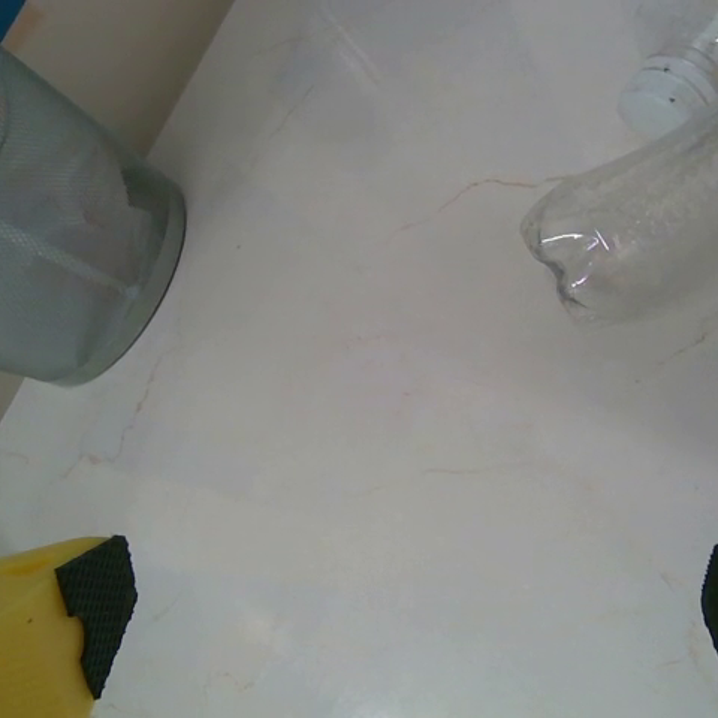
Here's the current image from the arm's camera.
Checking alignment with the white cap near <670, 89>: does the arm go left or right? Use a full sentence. The side of the gripper that the white cap near <670, 89> is on is the right.
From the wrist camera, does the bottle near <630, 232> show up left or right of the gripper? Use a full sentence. Relative to the gripper, the bottle near <630, 232> is on the right.
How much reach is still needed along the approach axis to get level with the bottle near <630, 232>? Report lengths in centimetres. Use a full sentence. The along-axis distance from the fingertips to the bottle near <630, 232> works out to 14.7 cm.
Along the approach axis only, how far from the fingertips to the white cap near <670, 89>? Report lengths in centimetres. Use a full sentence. Along the tool axis, the white cap near <670, 89> sits beyond the tool tip by 20.1 cm.
